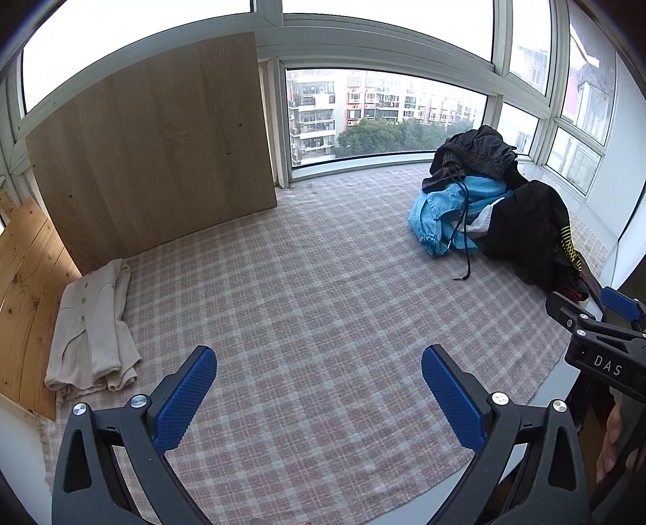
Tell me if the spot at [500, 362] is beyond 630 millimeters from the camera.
no
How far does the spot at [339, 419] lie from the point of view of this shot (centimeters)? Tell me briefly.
The camera sees the spot at [339, 419] at a depth of 26.0 centimeters.
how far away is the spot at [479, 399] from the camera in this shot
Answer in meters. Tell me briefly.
From the lens, the spot at [479, 399] is about 0.064 meters away.
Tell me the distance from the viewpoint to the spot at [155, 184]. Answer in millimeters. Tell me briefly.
The estimated depth of the spot at [155, 184] from the camera is 399 millimeters.
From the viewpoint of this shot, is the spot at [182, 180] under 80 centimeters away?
yes
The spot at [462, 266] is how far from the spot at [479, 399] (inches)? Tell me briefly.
Taking depth into account, the spot at [479, 399] and the spot at [462, 266] are 16.7 inches apart.
